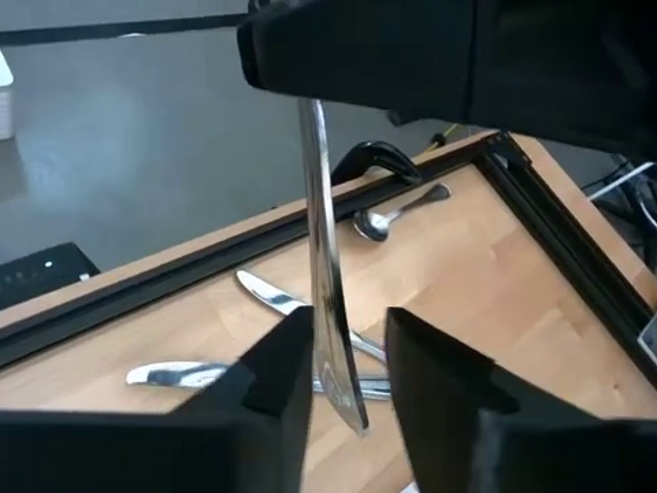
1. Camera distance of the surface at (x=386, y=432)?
14.0 in.
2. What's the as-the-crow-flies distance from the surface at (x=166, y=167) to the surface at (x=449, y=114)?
57.2 in.
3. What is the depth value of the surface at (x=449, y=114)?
3.3 in.
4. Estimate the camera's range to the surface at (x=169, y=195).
53.7 in.
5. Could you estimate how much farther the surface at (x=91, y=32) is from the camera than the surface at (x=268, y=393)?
58.9 in.
